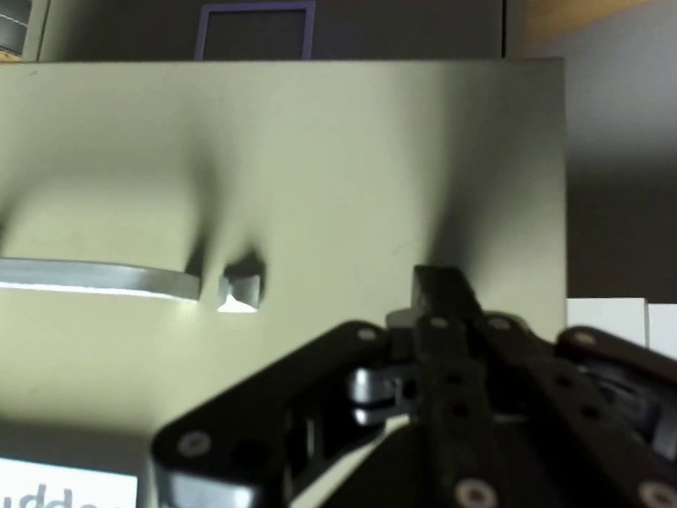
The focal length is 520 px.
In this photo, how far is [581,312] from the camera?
869mm

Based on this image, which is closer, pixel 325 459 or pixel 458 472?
pixel 458 472

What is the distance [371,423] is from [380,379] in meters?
0.012

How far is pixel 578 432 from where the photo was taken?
0.083 meters

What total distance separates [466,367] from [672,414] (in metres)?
0.043

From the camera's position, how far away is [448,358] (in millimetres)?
105

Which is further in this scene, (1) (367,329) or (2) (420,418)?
(1) (367,329)

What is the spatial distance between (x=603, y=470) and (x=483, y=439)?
0.017 metres

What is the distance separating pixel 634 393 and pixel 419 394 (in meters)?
0.049

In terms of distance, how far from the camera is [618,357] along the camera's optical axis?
112mm

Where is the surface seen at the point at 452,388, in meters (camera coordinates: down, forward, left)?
(0.025, 0.095, -0.021)

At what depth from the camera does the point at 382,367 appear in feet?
0.393

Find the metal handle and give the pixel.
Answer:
(60, 277)

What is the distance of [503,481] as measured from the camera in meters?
0.071

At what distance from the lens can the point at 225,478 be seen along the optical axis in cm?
8.4

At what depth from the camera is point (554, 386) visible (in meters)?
0.096

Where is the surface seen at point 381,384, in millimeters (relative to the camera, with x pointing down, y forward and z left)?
(31, 122, -10)
